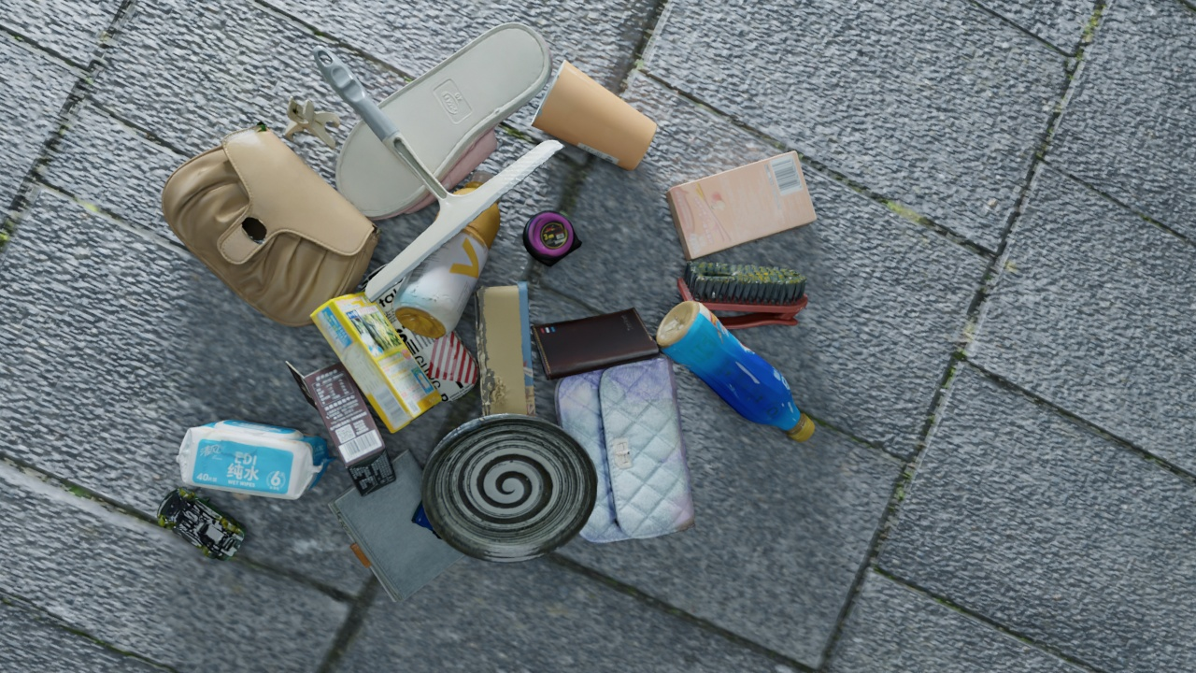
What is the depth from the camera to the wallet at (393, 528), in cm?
91.4
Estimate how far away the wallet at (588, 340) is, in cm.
92.2
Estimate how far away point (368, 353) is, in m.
0.84
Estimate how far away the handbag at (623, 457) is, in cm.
92.8
